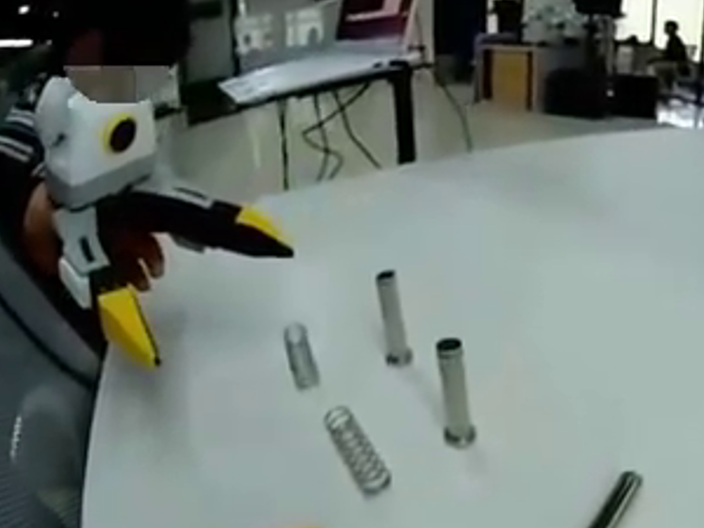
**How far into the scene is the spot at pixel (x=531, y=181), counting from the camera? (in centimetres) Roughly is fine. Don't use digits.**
fifty-eight centimetres

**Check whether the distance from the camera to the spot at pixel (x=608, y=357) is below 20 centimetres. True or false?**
false

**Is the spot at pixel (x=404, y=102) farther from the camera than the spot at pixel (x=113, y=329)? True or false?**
true

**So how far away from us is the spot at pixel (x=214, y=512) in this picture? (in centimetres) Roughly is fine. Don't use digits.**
twenty-two centimetres

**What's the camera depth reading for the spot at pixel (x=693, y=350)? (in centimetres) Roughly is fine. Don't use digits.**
twenty-five centimetres

